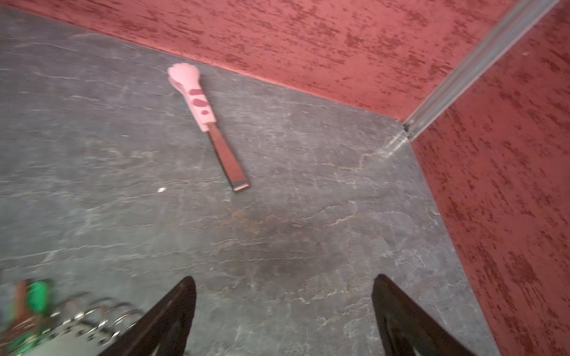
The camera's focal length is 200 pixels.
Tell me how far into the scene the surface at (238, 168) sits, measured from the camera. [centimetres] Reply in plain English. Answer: From the lens, the surface at (238, 168) is about 28.0 centimetres away.
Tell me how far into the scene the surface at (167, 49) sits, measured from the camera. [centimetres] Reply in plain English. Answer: From the lens, the surface at (167, 49) is about 42.1 centimetres away.
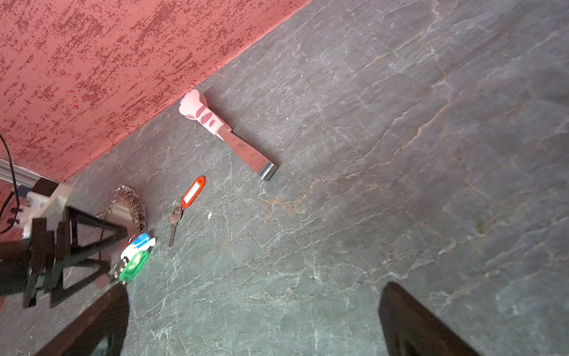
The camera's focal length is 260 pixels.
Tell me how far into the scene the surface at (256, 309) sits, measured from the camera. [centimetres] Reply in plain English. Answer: From the lens, the surface at (256, 309) is about 24.5 centimetres away.
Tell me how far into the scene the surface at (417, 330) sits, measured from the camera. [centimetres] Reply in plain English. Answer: From the lens, the surface at (417, 330) is about 8.2 centimetres away.
